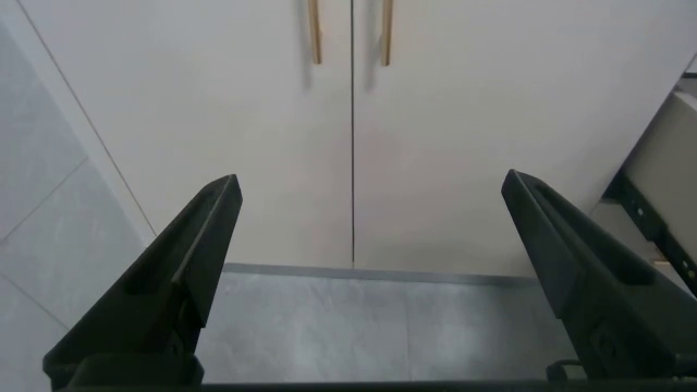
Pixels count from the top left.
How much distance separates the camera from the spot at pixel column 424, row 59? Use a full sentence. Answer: The estimated depth of the spot at pixel column 424, row 59 from the camera is 40.6 cm.
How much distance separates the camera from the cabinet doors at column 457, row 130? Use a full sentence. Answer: The estimated depth of the cabinet doors at column 457, row 130 from the camera is 47.2 cm.
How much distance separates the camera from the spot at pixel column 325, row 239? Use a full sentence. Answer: The estimated depth of the spot at pixel column 325, row 239 from the camera is 62.2 cm.
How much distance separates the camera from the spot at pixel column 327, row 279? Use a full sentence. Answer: The estimated depth of the spot at pixel column 327, row 279 from the camera is 77.3 cm.
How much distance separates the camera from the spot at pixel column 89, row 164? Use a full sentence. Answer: The estimated depth of the spot at pixel column 89, row 164 from the camera is 51.2 cm.
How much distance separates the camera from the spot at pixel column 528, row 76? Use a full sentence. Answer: The estimated depth of the spot at pixel column 528, row 76 from the camera is 41.8 cm.
